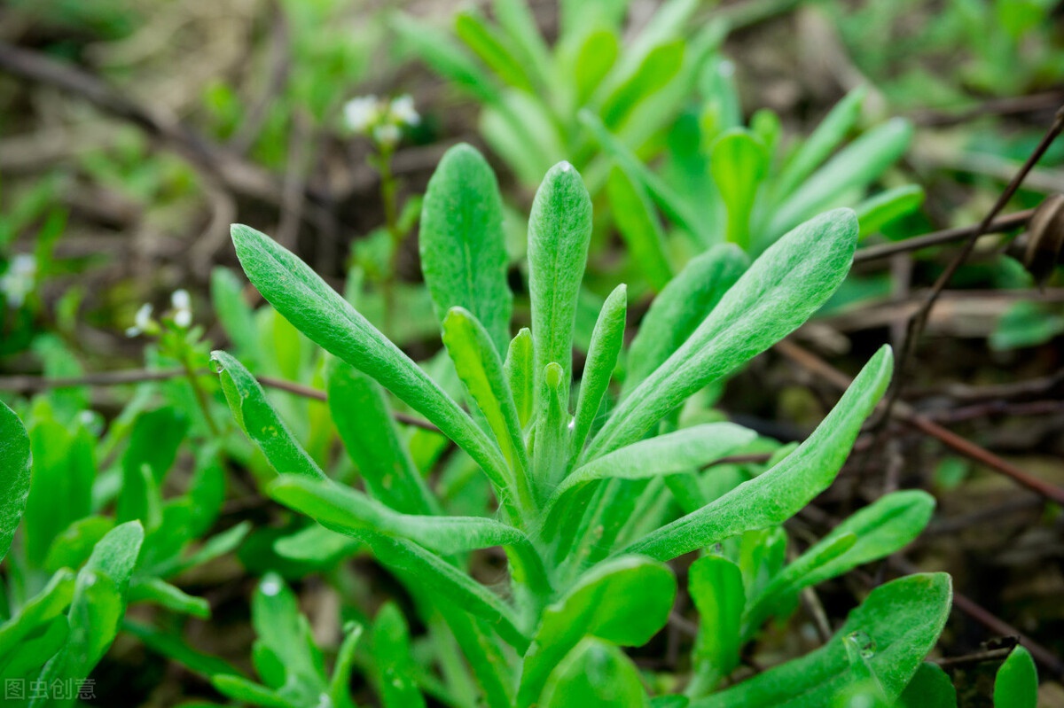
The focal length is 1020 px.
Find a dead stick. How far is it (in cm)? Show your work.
Position in the image: (942, 237)
Opposite edges: (853, 259), (1032, 213)
Apparent span = √((1032 − 853)² + (259 − 213)²) = 185 px
Actual span ≈ 3.0 cm
Distance = focal length × actual span / apparent span = 1020 × 3.0 / 185 = 16.5 cm
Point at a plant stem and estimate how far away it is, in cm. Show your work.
Position in the image: (392, 228)
Opposite edges: (387, 144), (389, 330)
Apparent span = √((389 − 387)² + (330 − 144)²) = 186 px
Actual span ≈ 3.7 cm
Distance = focal length × actual span / apparent span = 1020 × 3.7 / 186 = 20.3 cm
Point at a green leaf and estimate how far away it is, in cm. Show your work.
Position in the image: (361, 346)
Opposite edges: (233, 232), (528, 501)
Apparent span = √((528 − 233)² + (501 − 232)²) = 399 px
Actual span ≈ 4.8 cm
Distance = focal length × actual span / apparent span = 1020 × 4.8 / 399 = 12.3 cm
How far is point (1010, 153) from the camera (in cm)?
25.8
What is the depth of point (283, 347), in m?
0.178
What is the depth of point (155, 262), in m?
0.270
